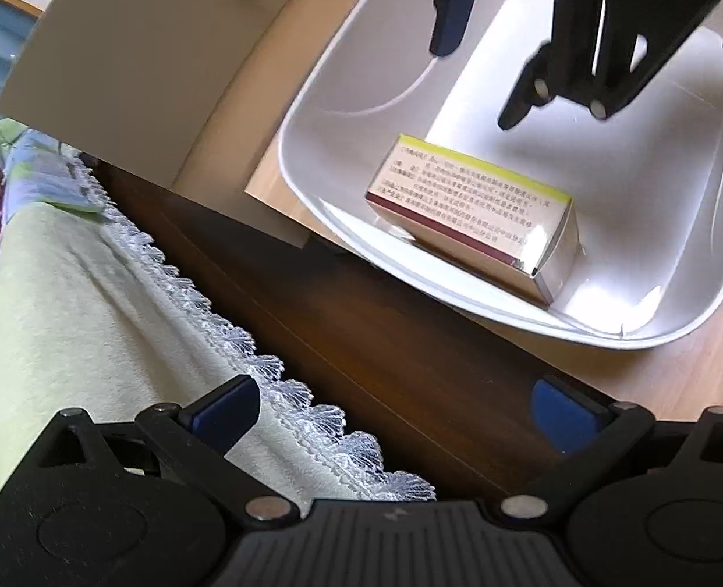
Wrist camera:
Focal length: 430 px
[request] Give the depth of the medicine box @ 472,208 relative to the camera. Use centimeters. Digits only.
[reply] 19.7
[request] Which object has the greater depth, the pale green blanket @ 77,307 or the plain cardboard box @ 152,45?
[reply] pale green blanket
[request] What depth would a depth sensor at the camera report for pixel 280,274, in centimeters? Digits only.
[reply] 64.6
[request] Pixel 559,134 is how far from the camera, in centimeters? Digits only.
[reply] 24.7
